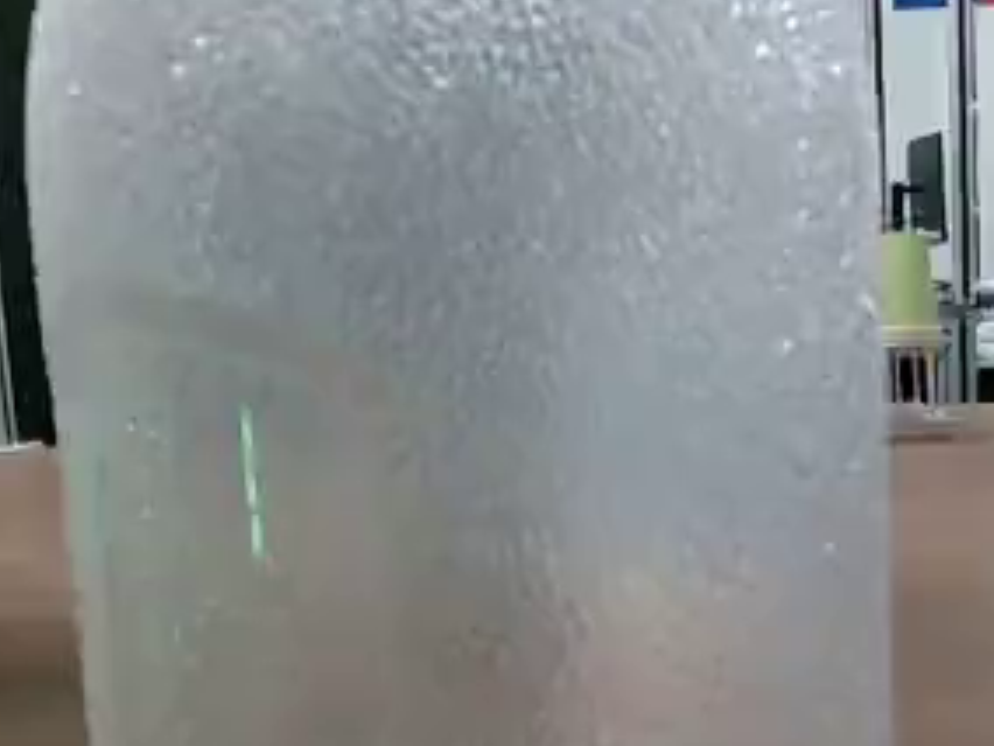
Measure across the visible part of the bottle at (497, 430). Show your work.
True size: about 8.1 cm
Edge pixels: (59, 441), (878, 422)
Size in pixels = sqrt((878 - 59)^2 + (441 - 422)^2) = 819 px
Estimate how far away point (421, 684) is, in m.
0.121
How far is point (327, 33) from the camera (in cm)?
11.2
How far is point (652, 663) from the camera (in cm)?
12.4
